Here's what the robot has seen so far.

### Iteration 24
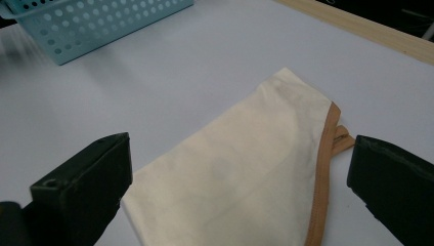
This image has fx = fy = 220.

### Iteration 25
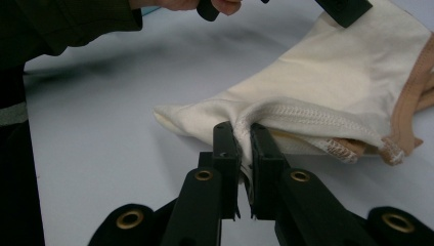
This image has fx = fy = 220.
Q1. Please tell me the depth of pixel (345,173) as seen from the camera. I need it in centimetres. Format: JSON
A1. {"value_cm": 15.3}

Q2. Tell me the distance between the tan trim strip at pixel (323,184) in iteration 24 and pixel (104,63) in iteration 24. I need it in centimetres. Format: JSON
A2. {"value_cm": 33.8}

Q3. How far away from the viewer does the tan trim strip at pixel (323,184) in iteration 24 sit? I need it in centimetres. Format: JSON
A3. {"value_cm": 19.2}

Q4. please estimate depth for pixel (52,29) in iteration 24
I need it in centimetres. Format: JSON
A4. {"value_cm": 30.8}

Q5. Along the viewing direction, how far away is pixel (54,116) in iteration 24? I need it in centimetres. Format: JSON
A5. {"value_cm": 28.1}

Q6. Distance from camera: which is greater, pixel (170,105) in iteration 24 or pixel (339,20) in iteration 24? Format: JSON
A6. {"value": "pixel (339,20) in iteration 24"}

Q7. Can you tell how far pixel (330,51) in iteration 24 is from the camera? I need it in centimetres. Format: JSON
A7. {"value_cm": 32.1}

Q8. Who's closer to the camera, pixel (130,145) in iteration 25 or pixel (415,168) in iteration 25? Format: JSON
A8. {"value": "pixel (415,168) in iteration 25"}

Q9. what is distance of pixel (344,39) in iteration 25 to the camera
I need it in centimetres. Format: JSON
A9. {"value_cm": 19.2}

